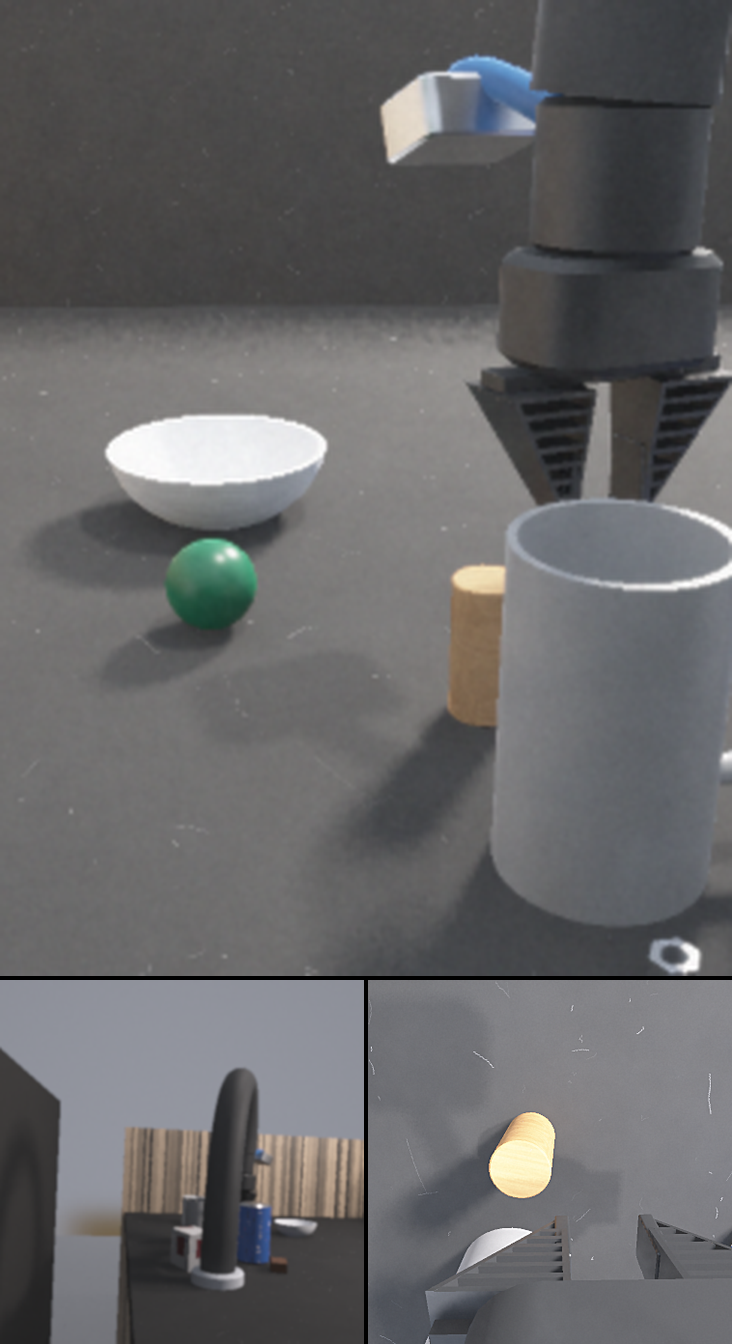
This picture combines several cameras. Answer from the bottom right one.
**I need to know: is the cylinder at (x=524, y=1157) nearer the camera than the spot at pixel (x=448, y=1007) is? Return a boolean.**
true

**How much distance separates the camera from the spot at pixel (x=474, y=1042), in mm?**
about 196 mm

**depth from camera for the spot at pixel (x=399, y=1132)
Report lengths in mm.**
about 215 mm

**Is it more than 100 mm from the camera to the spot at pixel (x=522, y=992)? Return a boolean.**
true

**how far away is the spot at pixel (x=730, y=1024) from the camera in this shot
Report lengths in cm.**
about 19 cm

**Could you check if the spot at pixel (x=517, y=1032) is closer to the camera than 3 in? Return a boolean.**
false

